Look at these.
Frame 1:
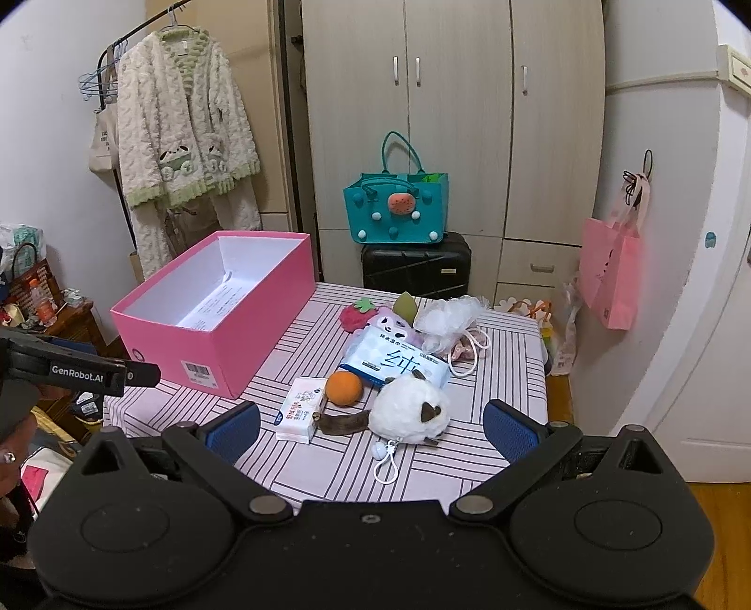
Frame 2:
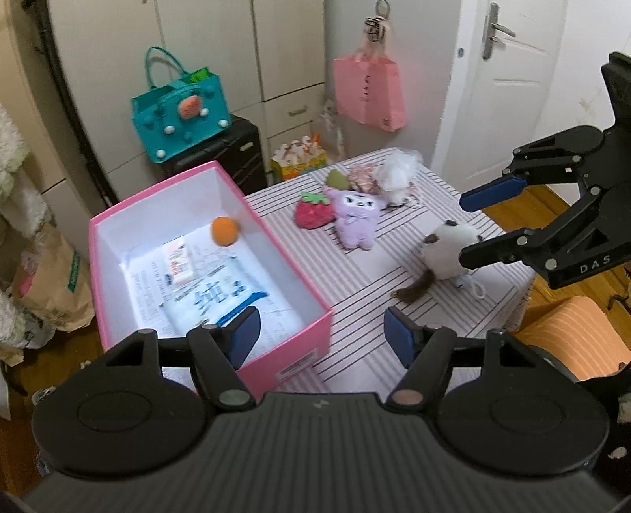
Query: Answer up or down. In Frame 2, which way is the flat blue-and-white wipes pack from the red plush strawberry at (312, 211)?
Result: Down.
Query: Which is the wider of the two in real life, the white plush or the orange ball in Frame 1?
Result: The white plush.
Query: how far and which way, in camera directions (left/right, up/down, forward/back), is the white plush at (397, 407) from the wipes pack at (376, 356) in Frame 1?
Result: 0.7 inches right / 1.6 inches down / 3.6 inches back.
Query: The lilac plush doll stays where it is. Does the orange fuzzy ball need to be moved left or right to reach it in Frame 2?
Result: Right.
